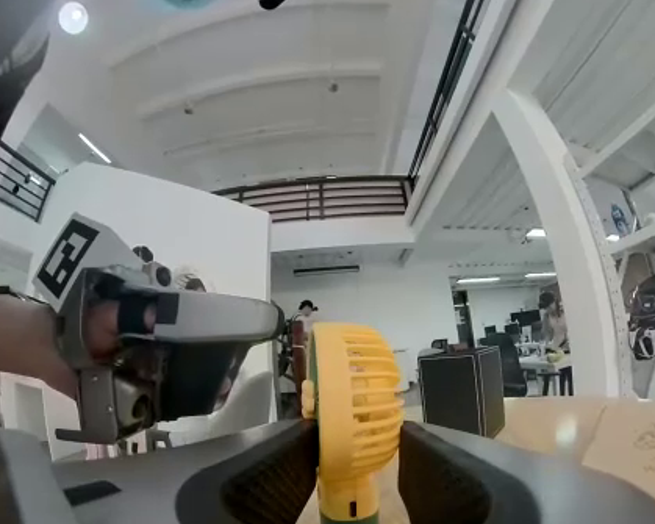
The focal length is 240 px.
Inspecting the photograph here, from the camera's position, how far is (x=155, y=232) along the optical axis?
212.5 cm

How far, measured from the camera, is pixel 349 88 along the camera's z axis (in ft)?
15.066

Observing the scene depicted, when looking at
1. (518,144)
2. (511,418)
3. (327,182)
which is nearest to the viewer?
(511,418)

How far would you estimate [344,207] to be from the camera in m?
3.851

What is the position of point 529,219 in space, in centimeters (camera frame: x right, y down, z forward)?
(313.5, -80.9, 303.5)

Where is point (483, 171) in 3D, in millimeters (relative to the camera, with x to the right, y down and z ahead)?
(1610, -1029, 2197)

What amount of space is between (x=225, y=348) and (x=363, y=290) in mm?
4268

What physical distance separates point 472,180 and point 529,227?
2.165m

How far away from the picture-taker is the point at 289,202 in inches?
156.27

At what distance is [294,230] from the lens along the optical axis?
3.666 m

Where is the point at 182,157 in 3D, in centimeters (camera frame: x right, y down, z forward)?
(-397.3, -295.7, 605.8)

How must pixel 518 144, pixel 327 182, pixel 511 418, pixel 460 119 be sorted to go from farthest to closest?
pixel 327 182 > pixel 460 119 > pixel 518 144 > pixel 511 418

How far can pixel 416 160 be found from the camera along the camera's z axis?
3580 mm

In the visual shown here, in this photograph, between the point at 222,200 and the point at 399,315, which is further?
the point at 399,315

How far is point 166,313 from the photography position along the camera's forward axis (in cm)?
12.6

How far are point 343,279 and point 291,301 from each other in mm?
1044

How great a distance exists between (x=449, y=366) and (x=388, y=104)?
536.7 centimetres

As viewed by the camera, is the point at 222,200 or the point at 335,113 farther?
the point at 335,113

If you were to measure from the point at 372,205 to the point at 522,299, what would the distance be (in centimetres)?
484.1

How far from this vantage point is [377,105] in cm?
491.4

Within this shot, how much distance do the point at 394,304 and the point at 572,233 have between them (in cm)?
348.0

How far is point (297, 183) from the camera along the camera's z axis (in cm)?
404.9

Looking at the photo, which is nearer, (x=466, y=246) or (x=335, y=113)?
(x=466, y=246)
